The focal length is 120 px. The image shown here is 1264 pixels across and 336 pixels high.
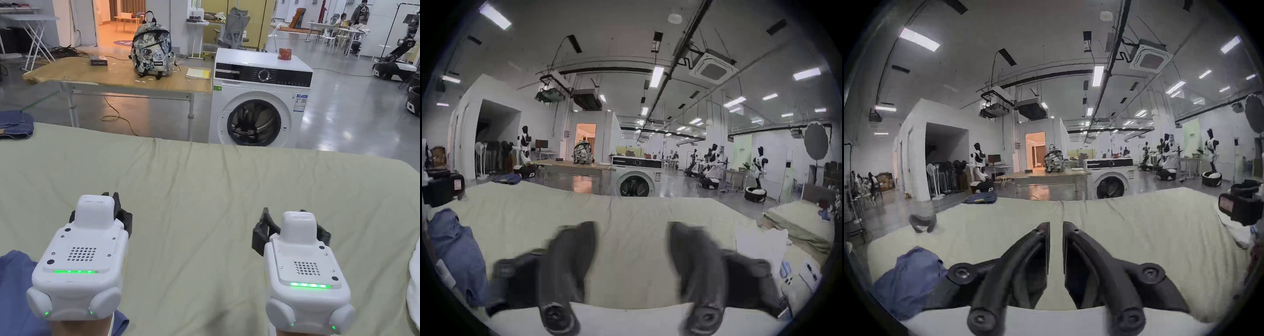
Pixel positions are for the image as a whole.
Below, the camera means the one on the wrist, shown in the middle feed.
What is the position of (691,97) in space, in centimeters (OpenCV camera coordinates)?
(406.5, -482.9, 700.5)

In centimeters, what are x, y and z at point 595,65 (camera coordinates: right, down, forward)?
(-162.9, -457.2, 415.7)

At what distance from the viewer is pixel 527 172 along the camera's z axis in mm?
2776

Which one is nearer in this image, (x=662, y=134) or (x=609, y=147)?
(x=609, y=147)

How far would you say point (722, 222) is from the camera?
507 mm

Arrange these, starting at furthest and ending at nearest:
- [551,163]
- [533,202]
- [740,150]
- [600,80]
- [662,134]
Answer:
[662,134] → [600,80] → [740,150] → [551,163] → [533,202]

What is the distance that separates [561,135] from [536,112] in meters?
1.748

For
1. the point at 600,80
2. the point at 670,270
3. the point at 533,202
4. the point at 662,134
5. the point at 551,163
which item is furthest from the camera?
the point at 662,134

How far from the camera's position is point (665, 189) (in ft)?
12.031

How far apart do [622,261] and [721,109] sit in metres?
7.838

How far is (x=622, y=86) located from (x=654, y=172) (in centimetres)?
735.3

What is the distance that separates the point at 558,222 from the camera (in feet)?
1.469

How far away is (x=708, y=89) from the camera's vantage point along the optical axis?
5.387 metres

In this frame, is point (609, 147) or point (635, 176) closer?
point (635, 176)

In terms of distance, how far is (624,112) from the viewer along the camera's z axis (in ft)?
26.054

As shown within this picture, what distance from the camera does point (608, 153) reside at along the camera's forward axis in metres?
6.315

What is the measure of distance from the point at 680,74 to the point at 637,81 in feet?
7.950

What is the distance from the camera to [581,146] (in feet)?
4.526

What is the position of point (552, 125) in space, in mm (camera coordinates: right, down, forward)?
(-3987, -2170, 5253)

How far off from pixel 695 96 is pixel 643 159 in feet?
26.758

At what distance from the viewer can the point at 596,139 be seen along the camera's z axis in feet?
20.340

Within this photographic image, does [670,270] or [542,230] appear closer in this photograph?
[670,270]

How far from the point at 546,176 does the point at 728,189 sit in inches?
194.87
